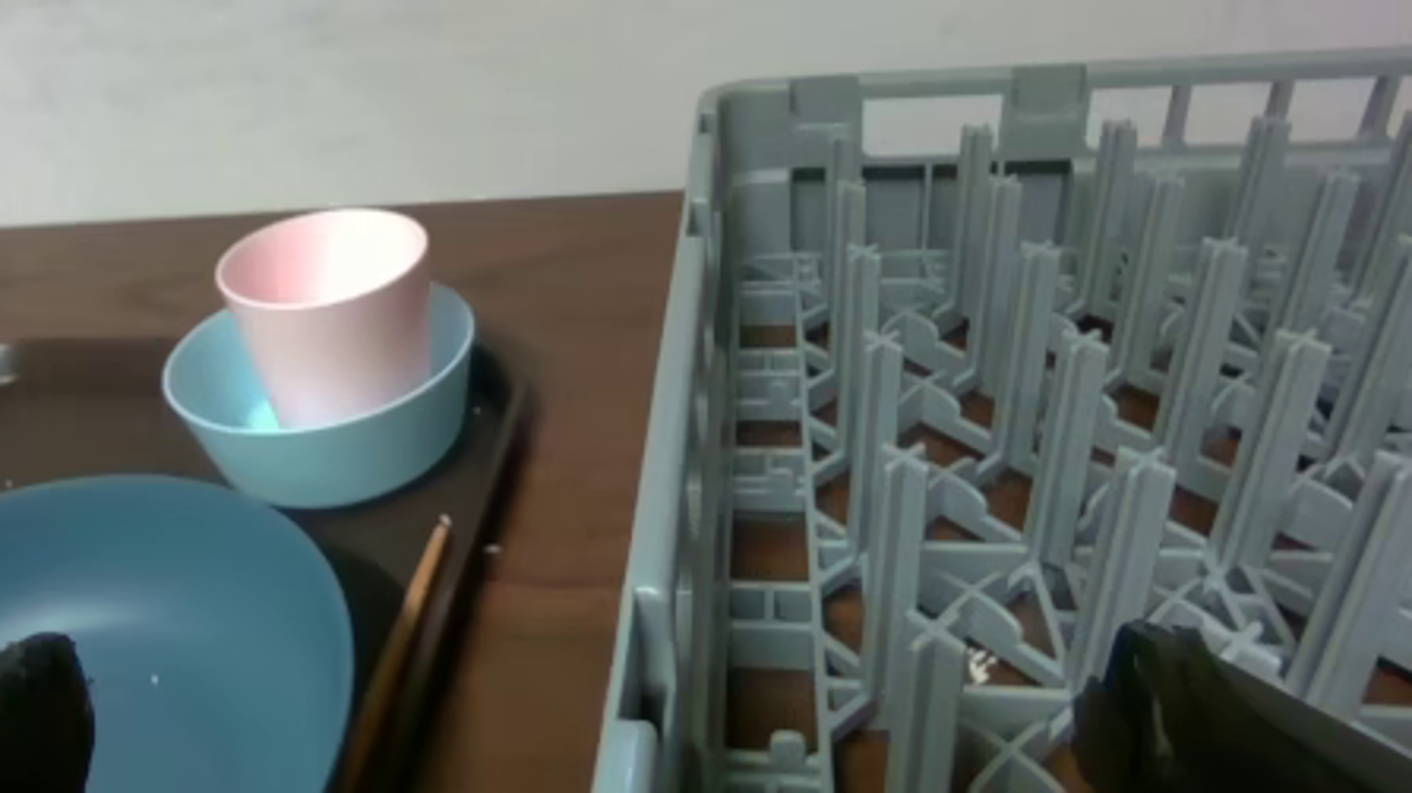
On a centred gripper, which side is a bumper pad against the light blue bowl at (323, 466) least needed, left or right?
right
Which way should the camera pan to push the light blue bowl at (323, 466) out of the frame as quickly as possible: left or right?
right
